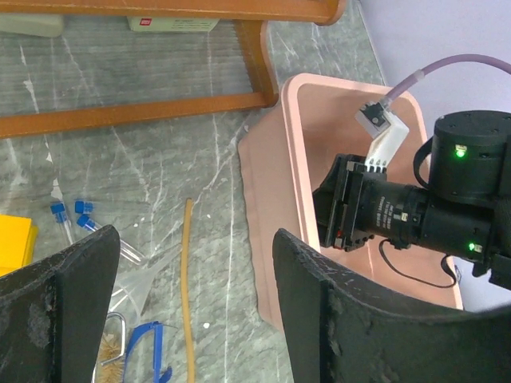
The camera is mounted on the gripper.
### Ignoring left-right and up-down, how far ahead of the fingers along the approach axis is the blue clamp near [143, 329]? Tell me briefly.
About 1.4 inches along the axis.

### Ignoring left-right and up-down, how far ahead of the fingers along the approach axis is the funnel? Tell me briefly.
About 3.3 inches along the axis.

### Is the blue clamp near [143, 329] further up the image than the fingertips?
No.

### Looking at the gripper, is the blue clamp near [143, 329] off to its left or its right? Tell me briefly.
Left.

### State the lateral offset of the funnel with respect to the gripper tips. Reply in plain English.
3.1 inches to the left to line up with the funnel.

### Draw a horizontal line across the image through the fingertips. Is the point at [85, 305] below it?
Yes.

